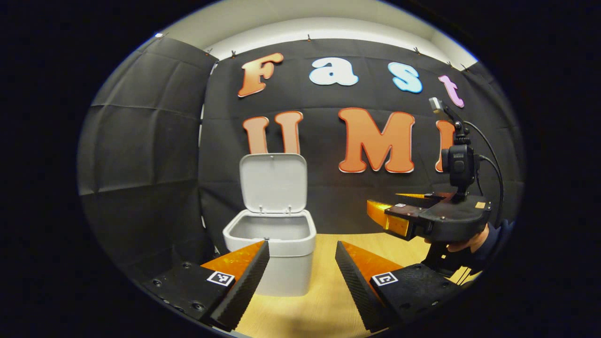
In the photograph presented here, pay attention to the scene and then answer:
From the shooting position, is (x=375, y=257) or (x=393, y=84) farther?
(x=393, y=84)

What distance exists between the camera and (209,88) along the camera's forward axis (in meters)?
0.78

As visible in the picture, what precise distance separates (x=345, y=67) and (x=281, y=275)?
107.8 centimetres

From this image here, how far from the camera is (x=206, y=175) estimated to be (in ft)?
2.61

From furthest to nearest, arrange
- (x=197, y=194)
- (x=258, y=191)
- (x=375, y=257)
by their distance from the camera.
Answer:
(x=197, y=194), (x=258, y=191), (x=375, y=257)

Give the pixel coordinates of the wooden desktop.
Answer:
(324,291)

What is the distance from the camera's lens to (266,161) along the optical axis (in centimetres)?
47.2

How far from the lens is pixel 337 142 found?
699 millimetres

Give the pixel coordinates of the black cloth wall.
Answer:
(141, 141)

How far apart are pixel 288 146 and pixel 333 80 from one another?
49.2cm

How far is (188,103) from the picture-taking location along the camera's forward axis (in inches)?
25.42

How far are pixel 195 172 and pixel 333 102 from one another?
35.92 inches

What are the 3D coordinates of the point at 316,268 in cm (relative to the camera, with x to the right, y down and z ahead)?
(6.8, 46.1, 50.0)

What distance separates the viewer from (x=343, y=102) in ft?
2.18

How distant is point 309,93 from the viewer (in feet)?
2.29

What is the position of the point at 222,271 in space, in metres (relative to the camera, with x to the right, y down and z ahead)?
(-0.056, 0.082, 0.074)

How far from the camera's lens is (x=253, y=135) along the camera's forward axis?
0.79 metres

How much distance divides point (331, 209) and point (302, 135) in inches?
18.03
